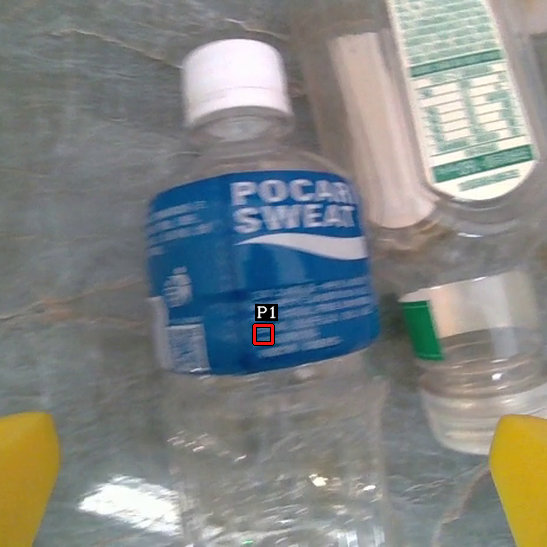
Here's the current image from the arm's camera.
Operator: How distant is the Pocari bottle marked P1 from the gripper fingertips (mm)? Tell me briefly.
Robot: Estimated at 23mm.
